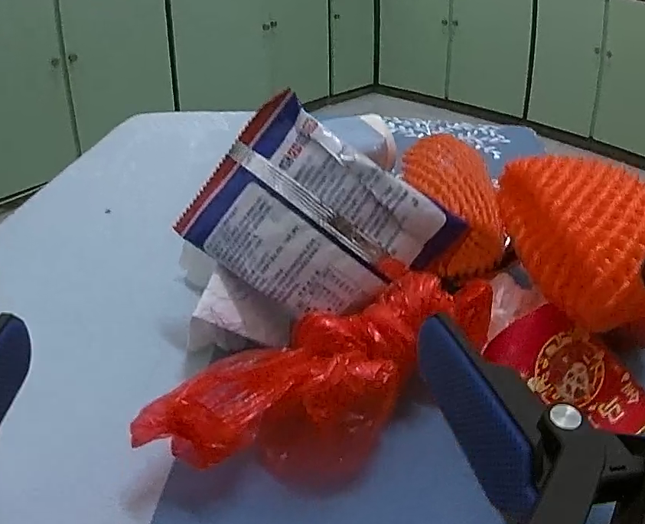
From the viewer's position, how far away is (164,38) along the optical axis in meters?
1.52

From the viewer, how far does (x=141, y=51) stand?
1.48m

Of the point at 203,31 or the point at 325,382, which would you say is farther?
the point at 203,31

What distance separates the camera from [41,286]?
0.28m

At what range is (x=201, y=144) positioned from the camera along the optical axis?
50.2cm

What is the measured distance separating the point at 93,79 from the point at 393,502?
63.71 inches

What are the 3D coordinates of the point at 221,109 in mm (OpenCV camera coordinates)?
(-416, -638, 1868)

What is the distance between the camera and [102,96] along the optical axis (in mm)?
1435

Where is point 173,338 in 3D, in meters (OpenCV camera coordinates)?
(-0.082, 0.045, 0.254)

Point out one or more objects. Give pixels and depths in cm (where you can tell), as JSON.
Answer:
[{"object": "blue table", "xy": [40, 300], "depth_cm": 26.9}, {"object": "crumpled red plastic bag", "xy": [300, 392], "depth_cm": 18.4}, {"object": "orange net", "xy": [591, 239]}, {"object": "blue-and-white snack wrapper", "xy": [315, 208], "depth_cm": 22.1}]

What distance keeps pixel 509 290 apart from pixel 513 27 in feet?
7.36

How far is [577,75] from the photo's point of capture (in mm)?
1879

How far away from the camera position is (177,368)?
23.5 cm

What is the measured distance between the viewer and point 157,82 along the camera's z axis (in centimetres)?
158.2

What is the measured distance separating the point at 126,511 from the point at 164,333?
11.5cm

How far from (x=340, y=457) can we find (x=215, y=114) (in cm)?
51.2

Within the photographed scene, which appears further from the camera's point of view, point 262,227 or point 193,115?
point 193,115
